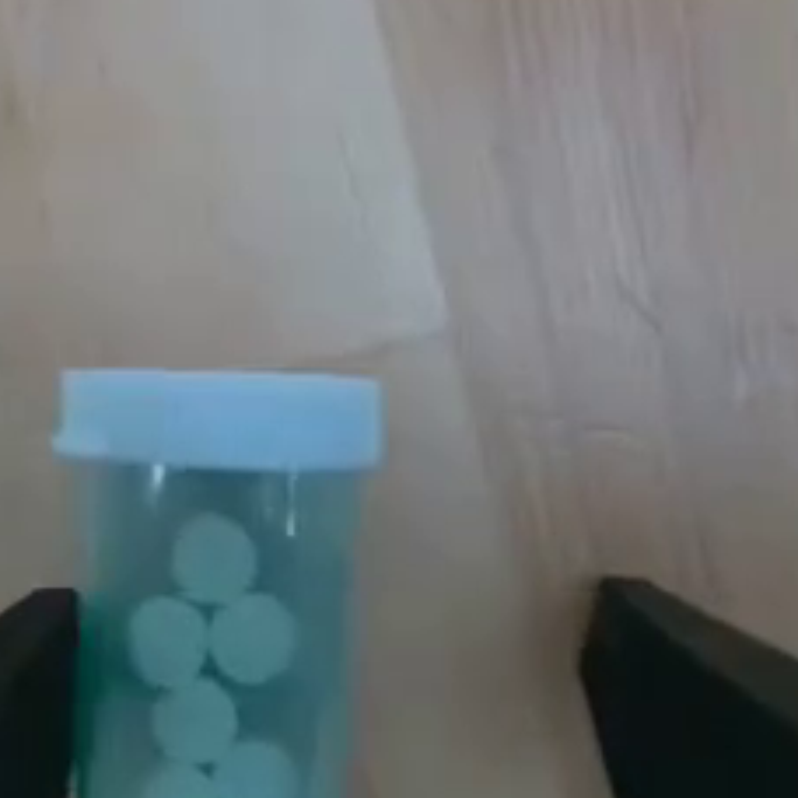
Query: What's the depth to the white cap?
Result: 8.7 cm.
Query: what length is the white cap
Result: 2.5 cm.
